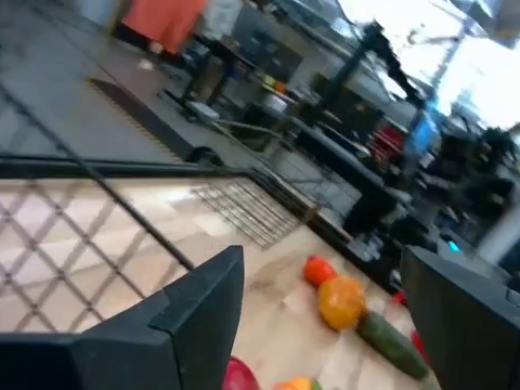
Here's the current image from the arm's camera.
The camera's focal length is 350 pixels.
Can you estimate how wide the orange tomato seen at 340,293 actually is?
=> 64 mm
